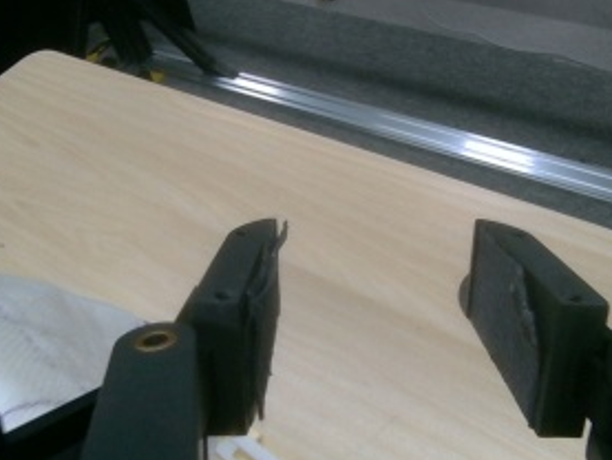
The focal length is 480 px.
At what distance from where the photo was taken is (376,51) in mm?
1427

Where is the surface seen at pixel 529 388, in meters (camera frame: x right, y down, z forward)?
(0.036, 0.025, 0.075)

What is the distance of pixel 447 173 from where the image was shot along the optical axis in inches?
45.49

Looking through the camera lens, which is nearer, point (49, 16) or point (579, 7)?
point (49, 16)

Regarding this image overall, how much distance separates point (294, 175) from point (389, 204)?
8.3cm

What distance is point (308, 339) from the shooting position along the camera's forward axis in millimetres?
314

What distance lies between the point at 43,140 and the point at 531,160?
1036 millimetres

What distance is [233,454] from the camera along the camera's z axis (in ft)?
0.883

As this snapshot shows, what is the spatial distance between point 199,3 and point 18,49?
0.694 meters

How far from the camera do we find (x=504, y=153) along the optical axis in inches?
45.21

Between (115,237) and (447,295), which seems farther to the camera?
(115,237)

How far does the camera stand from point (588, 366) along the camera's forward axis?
6.9cm

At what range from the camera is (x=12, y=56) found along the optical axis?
121.7 cm

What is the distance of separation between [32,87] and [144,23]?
1.103 meters

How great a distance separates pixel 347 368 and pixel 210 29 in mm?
1561

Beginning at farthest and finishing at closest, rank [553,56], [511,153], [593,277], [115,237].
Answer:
[553,56], [511,153], [115,237], [593,277]

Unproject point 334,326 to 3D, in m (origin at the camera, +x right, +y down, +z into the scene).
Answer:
(0.019, 0.063, 0.316)

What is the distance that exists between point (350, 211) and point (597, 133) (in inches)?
42.22

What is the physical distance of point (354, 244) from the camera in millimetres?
349

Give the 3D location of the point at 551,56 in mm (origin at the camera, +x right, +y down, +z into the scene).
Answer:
(698, -494, 1319)

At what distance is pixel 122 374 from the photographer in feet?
0.205

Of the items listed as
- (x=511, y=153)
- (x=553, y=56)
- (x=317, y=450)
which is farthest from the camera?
(x=553, y=56)

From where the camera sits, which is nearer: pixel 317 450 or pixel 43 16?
pixel 317 450
